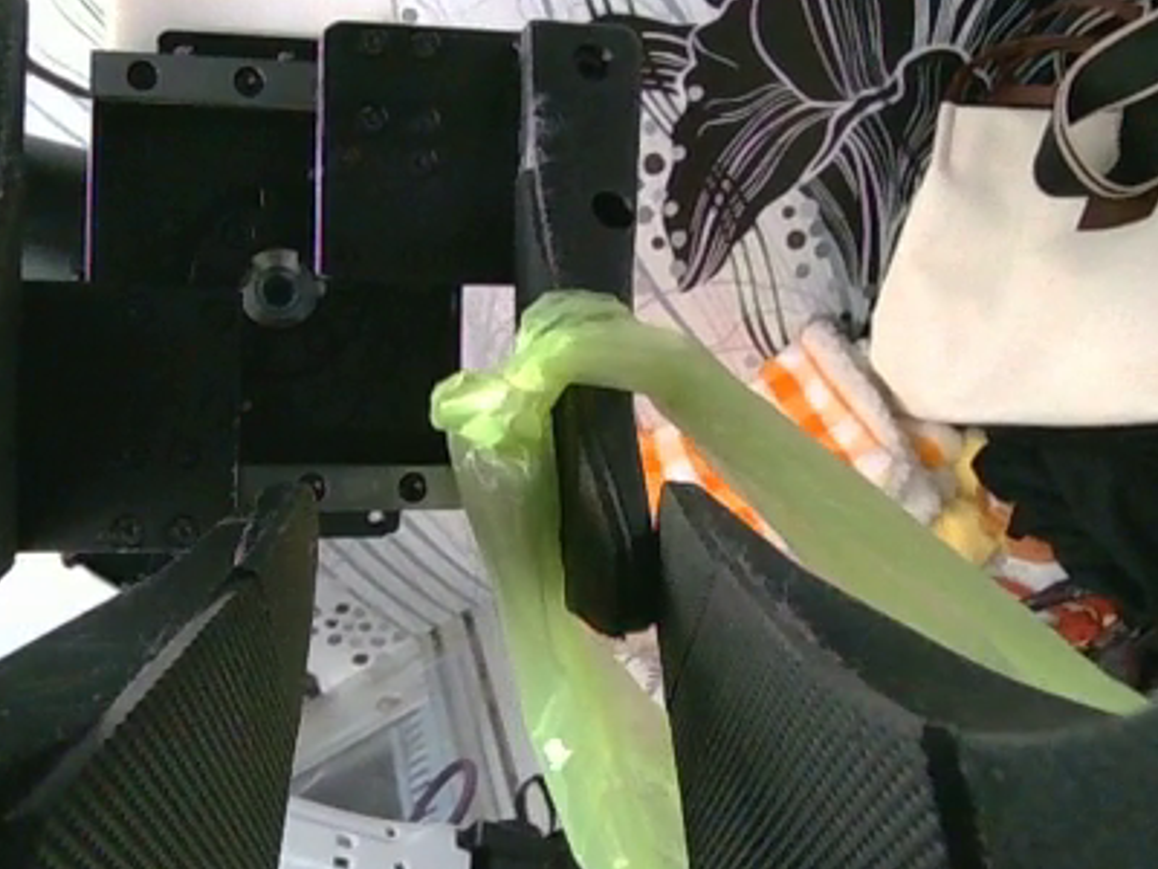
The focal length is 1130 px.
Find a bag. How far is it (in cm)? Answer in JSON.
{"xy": [1153, 250], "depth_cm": 62.5}
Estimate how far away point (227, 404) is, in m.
0.20
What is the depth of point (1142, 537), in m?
0.61
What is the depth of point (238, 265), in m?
0.20
